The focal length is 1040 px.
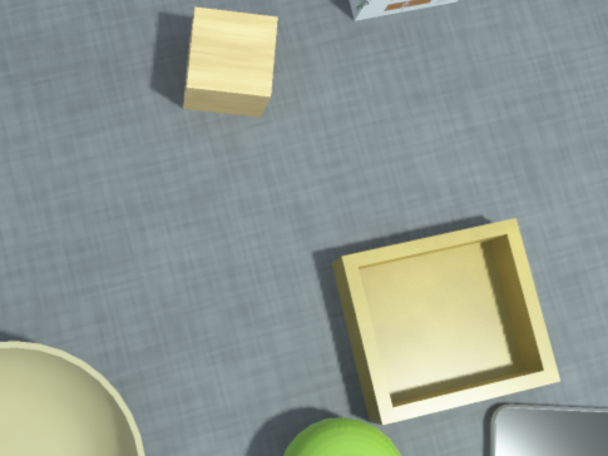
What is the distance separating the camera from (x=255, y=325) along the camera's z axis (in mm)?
563

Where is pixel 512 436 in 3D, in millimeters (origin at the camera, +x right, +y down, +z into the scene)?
(110, 111, 569)

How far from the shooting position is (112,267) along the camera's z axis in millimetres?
555

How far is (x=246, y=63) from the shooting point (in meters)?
0.54

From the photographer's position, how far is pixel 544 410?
1.882 feet

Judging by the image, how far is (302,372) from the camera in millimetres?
563

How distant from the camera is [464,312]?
58.0cm

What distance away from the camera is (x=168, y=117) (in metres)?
0.57

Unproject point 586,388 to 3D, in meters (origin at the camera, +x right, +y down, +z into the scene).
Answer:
(0.155, 0.088, 0.588)

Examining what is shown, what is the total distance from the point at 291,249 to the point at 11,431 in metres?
0.17

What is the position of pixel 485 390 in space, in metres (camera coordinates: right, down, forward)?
(0.093, 0.083, 0.548)

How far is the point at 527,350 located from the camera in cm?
57.1

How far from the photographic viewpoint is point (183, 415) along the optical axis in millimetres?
550
